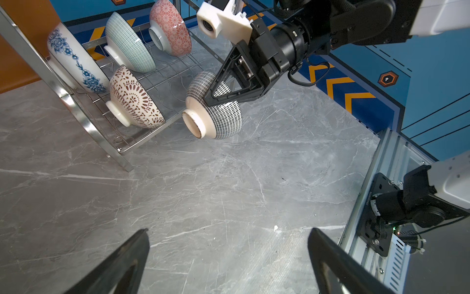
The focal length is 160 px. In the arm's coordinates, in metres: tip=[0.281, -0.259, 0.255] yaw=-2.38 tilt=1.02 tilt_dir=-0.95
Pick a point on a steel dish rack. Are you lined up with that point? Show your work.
Steel dish rack: at (105, 125)
Where the gripper would land if lowered straight down: (200, 246)
Offset right in the image ≈ -0.225 m
Offset up in the image ≈ 0.213 m
Image right, in the arm's axes = (cos(yaw), sin(yaw)) = (cos(-2.38), sin(-2.38)) = (-0.724, -0.690)
Image up, in the arm's axes = (-sin(yaw), cos(yaw)) = (0.690, -0.724)
Move = offset right * image right + offset up * image up = -0.225 * (-0.724, -0.690) + 0.213 * (0.690, -0.724) = (0.310, 0.001) m
Goal = tip + move = (0.281, -0.259) + (0.310, 0.001) = (0.591, -0.258) m
Distance to move = sqrt(0.310^2 + 0.001^2) = 0.310 m
Lined up (within 0.02 m)? 0.310 >= 0.02, so no
